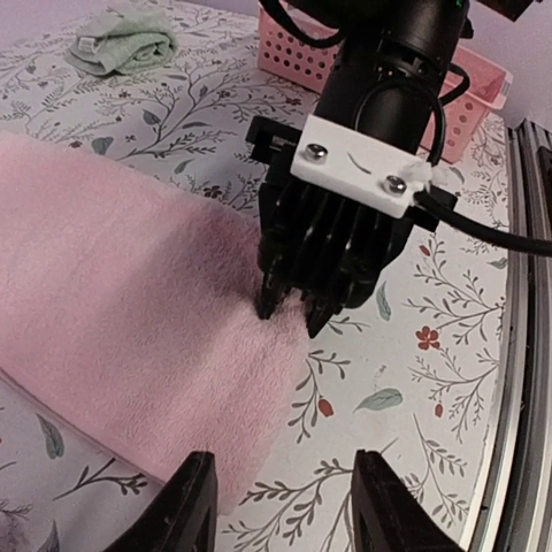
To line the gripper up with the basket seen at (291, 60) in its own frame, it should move 0.01 m right and 0.13 m up.
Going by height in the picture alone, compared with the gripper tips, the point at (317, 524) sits lower.
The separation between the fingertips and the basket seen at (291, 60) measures 0.43 m.
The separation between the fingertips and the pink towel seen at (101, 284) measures 0.17 m.
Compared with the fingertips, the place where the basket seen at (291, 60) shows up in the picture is higher.
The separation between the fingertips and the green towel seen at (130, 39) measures 0.44 m.
